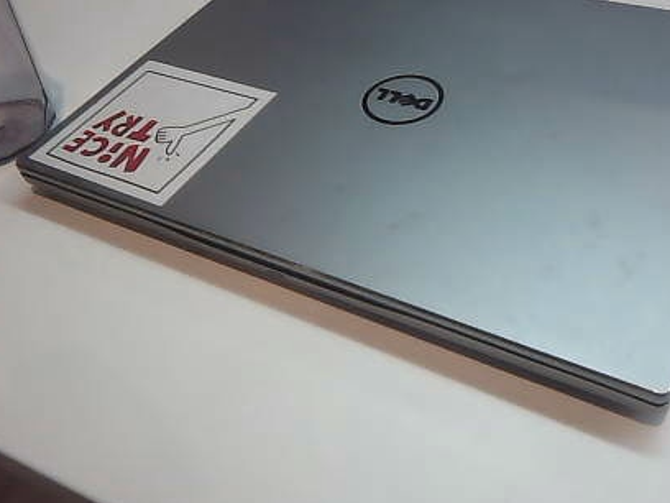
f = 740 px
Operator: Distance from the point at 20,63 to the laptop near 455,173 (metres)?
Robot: About 0.232m.
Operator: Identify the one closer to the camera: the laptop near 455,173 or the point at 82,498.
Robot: The point at 82,498.
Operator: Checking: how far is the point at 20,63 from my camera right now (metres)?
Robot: About 0.396m.
